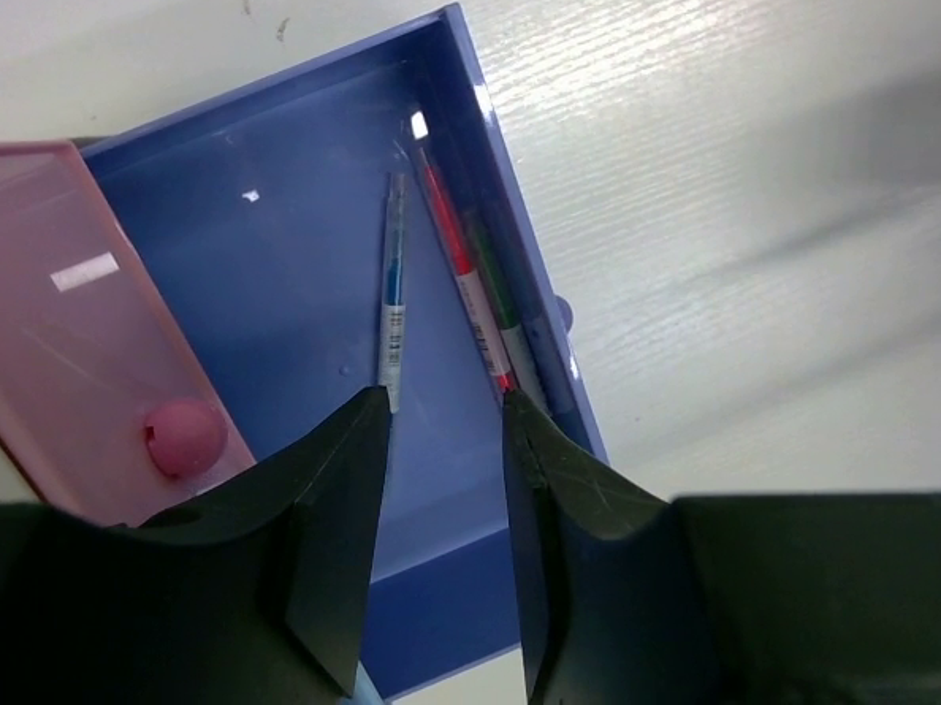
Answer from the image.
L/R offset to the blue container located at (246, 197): Left 8.0 cm
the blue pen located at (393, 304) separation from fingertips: 11.9 cm
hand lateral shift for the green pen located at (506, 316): Right 2.3 cm
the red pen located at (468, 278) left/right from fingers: Right 0.7 cm
